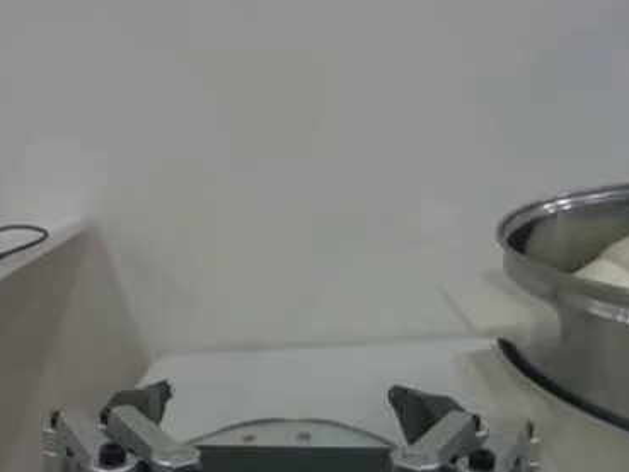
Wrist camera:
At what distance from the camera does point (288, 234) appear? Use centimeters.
71.3 centimeters
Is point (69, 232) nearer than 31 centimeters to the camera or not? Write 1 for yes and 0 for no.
0
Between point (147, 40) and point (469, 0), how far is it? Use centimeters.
37.6 centimeters
